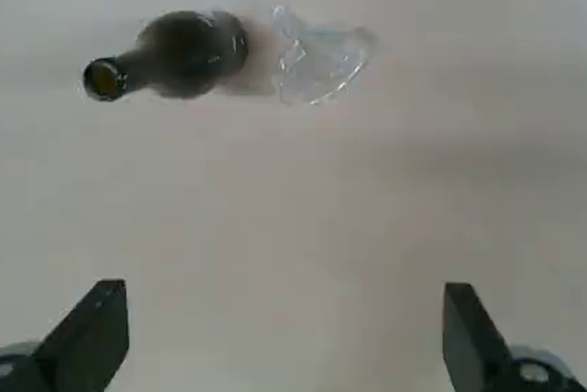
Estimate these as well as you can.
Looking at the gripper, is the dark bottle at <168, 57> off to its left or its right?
I'm going with left.
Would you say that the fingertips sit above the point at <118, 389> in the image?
Yes.
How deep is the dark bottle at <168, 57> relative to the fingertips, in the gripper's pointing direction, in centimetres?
30.8 centimetres in the pointing direction.
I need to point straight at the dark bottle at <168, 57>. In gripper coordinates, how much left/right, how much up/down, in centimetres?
It's 12.3 centimetres to the left and 6.1 centimetres up in the gripper's frame.
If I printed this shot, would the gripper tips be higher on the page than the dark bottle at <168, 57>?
No.
